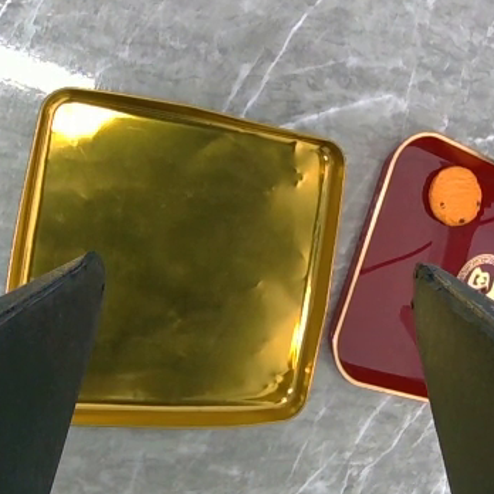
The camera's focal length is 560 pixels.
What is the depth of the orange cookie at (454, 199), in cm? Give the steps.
True size ~ 4.0 cm
Edge pixels: (454, 166), (454, 224)
Size in pixels = 224 - 166 = 58 px
Distance from the camera = focal length * true size / size in pixels = 560 * 4.0 / 58 = 38.6 cm
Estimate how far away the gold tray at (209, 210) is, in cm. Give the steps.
True size ~ 18.0 cm
Edge pixels: (145, 424), (197, 109)
Size in pixels = sqrt((197 - 145)**2 + (424 - 109)**2) = 319 px
Distance from the camera = focal length * true size / size in pixels = 560 * 18.0 / 319 = 31.6 cm
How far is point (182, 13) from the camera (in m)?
0.31
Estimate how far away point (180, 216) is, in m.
0.32
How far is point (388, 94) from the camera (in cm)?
36.4
